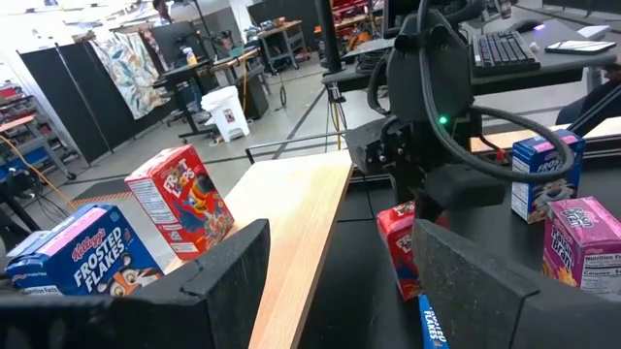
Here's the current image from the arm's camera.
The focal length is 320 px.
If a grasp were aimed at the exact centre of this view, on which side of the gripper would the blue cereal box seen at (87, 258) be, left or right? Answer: left
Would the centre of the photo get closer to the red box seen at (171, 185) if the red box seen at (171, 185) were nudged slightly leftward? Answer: no
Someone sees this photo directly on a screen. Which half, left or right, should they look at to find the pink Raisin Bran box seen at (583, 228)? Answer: right
